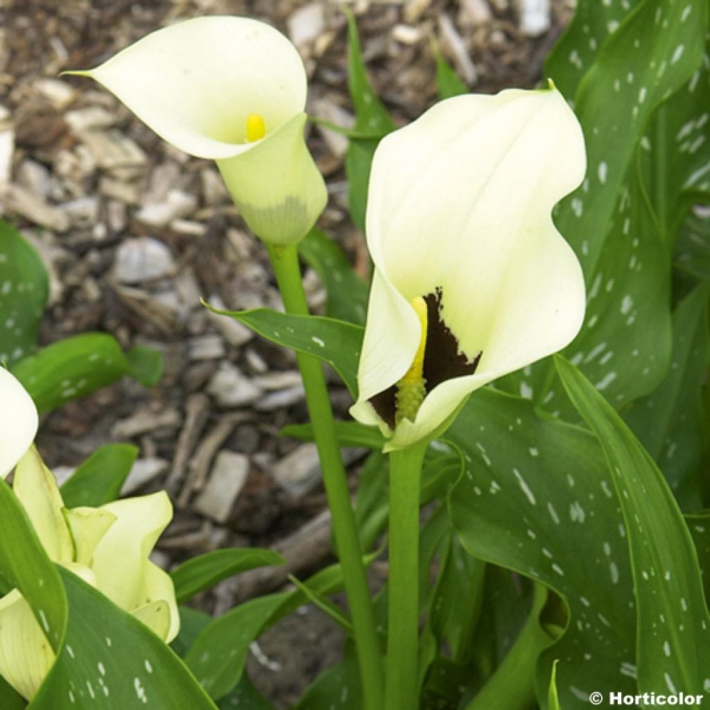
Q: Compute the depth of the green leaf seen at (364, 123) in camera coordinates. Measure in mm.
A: roughly 731 millimeters
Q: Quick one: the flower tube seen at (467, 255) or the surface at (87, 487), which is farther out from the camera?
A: the surface at (87, 487)
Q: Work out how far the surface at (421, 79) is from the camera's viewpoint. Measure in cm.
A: roughly 100.3 centimeters
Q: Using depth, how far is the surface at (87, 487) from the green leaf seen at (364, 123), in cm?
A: roughly 22.5 centimeters
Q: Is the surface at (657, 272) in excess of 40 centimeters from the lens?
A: yes
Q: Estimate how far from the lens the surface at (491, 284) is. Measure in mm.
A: roughly 489 millimeters
